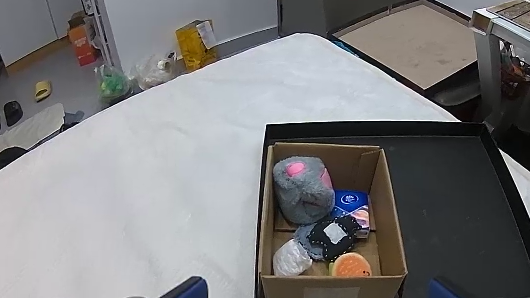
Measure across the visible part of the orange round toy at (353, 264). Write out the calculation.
Physical size ≈ 4.9 cm
Opposite edges: (329, 264), (370, 264)
Size in the image = 370 - 329 = 41 px
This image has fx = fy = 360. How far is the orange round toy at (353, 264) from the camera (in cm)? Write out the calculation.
Distance = focal length * physical size / size in the image = 360 * 4.9 / 41 = 43.0 cm
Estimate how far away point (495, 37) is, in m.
0.598
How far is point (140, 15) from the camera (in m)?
1.383
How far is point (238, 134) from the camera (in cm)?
66.6
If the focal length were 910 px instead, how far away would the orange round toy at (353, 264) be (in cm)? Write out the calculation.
Distance = focal length * physical size / size in the image = 910 * 4.9 / 41 = 108.8 cm
